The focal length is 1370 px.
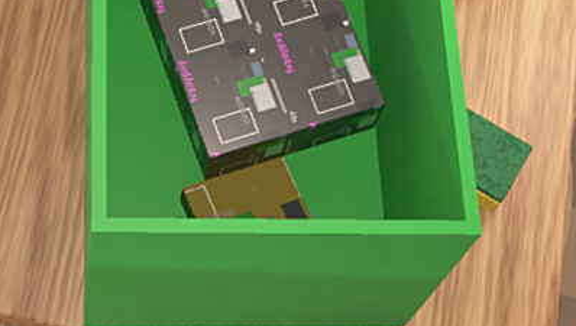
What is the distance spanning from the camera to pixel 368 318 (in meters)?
1.092

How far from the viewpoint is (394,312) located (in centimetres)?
108.1

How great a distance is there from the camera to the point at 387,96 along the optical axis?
1.146 m

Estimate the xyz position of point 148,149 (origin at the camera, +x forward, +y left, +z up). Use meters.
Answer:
(1.144, 0.117, 0.011)

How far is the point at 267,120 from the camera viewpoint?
101.8 cm

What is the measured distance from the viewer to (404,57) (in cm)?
109.0

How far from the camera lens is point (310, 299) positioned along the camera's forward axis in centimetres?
103.8

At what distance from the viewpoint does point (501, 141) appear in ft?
3.842

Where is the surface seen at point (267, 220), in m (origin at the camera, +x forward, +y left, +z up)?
(0.902, 0.014, -0.038)

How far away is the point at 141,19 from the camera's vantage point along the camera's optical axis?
1.191 metres

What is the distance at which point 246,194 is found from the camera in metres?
1.113
